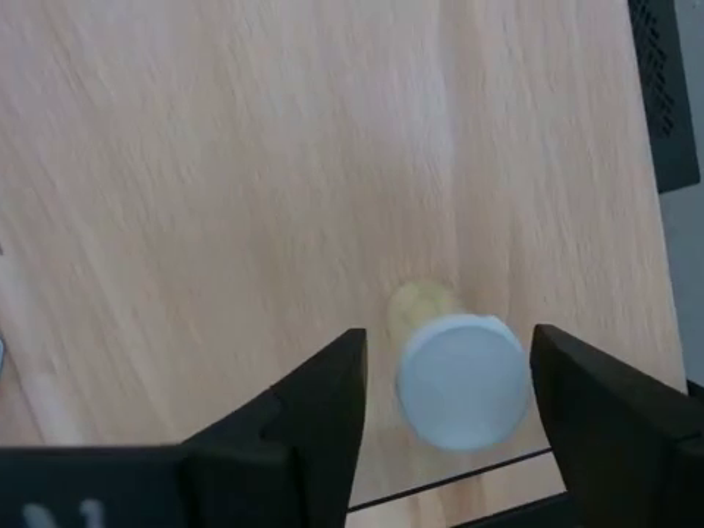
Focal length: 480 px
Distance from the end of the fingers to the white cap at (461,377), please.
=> 0.018 m.
